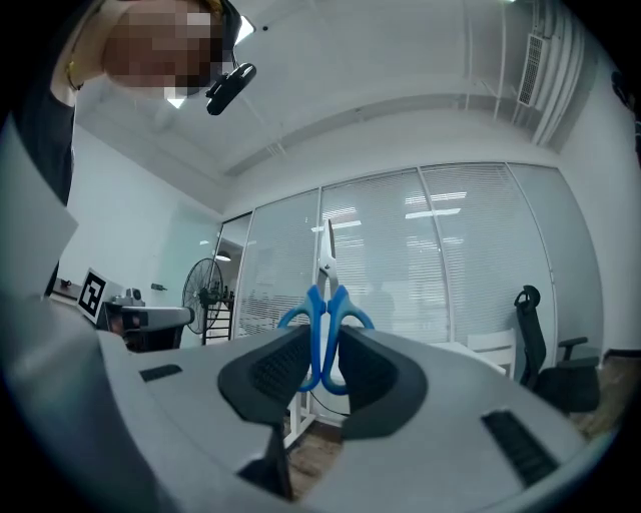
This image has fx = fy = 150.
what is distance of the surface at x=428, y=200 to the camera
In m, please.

Close to 1.050 m.

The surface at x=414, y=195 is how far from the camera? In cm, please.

111.4 cm.

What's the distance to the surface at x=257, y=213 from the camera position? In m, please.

Estimated at 1.818 m.

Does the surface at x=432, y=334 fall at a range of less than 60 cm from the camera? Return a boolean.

False

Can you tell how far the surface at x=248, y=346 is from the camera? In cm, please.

Around 6.8 cm.

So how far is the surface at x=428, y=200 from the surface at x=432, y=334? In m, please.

Around 1.009 m, point to point.

